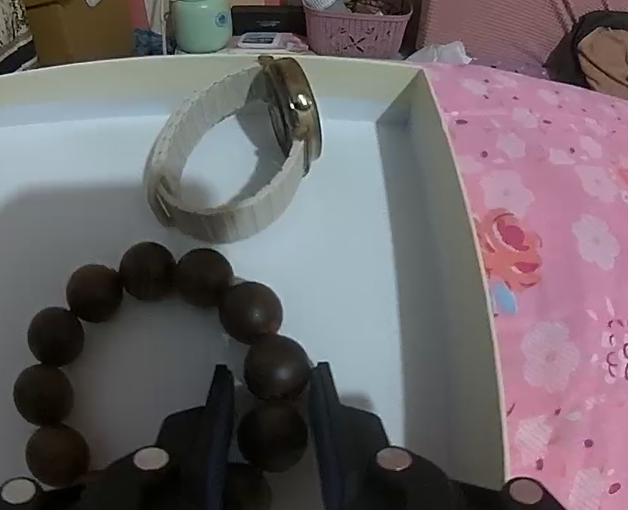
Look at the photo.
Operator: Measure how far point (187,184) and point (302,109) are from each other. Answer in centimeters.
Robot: As the crow flies, point (187,184) to point (302,109) is 5.8 centimeters.
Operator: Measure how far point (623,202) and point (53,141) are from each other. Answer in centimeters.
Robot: As the crow flies, point (623,202) to point (53,141) is 28.1 centimeters.
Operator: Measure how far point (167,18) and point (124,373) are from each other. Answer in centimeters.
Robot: As the crow flies, point (167,18) to point (124,373) is 86.9 centimeters.
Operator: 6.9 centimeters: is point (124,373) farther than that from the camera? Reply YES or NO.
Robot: YES
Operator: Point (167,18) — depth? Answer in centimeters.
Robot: From where the picture was taken, point (167,18) is about 78.0 centimeters away.
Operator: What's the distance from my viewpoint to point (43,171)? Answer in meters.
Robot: The z-distance from the camera to point (43,171) is 0.174 meters.
